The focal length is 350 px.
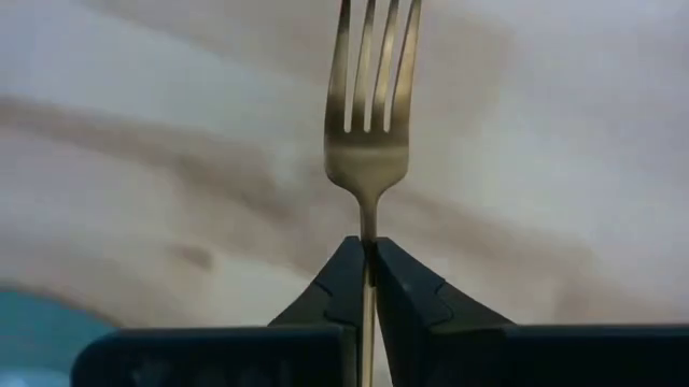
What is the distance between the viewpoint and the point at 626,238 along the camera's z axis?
16.9 cm

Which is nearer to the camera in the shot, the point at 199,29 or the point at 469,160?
the point at 199,29

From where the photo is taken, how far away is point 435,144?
151 millimetres

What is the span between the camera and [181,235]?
16.0 centimetres

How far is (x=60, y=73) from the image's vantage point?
0.136 m

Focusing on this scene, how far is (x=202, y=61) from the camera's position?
0.449 feet

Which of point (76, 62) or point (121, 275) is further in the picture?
point (121, 275)

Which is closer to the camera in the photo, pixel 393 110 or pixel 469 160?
pixel 393 110

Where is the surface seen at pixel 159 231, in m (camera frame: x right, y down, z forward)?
(-0.083, 0.017, 0.159)

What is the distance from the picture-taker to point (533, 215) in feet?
0.536

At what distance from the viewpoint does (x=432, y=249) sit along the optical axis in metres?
0.167

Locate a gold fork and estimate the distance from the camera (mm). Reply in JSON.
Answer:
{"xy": [367, 159], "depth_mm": 107}

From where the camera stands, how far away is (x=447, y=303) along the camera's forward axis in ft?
0.216

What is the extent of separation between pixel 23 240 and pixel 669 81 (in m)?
0.292

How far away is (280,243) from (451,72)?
105mm

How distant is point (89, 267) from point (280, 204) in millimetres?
96

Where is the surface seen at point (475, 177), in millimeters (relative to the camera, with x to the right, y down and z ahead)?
(60, -7, 156)
